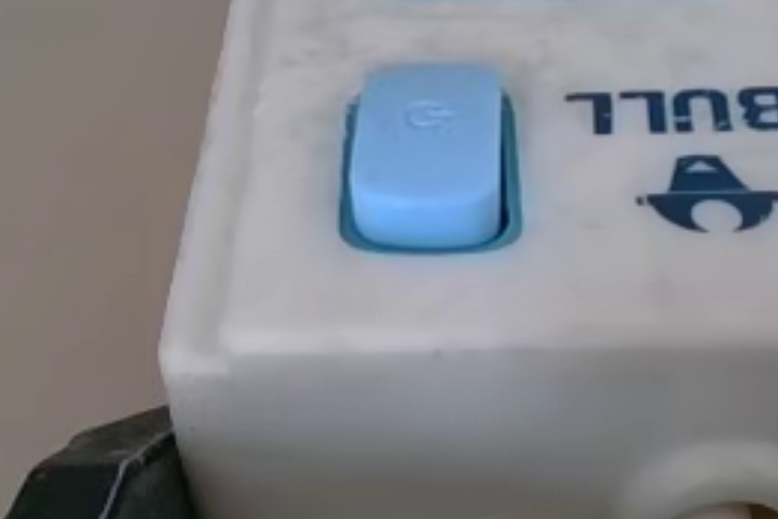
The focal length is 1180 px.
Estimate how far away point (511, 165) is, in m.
0.089
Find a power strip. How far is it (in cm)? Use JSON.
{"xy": [570, 249], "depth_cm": 8.4}
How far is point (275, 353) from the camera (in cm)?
7.7
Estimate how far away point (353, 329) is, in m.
0.077
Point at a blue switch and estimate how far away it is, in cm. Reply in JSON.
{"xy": [430, 123], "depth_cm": 8.7}
